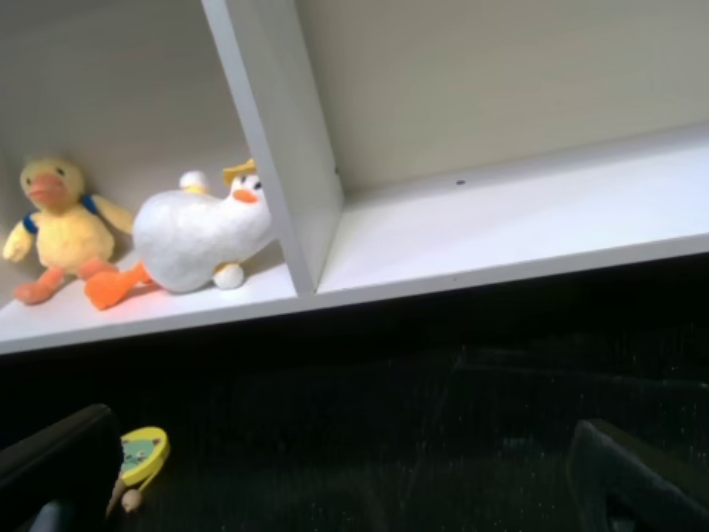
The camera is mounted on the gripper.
### If the white goose plush located at (200, 234) and the yellow duck plush located at (65, 226) exchange spots in this image, where does the yellow duck plush located at (65, 226) sit relative to the white goose plush located at (200, 234), left or right?
Options: left | right
right

### A hand sweeping in sideways from the right side of the frame would come level with which one first, the yellow duck plush located at (65, 226) or the white goose plush located at (200, 234)?
Options: the white goose plush | the yellow duck plush
the white goose plush

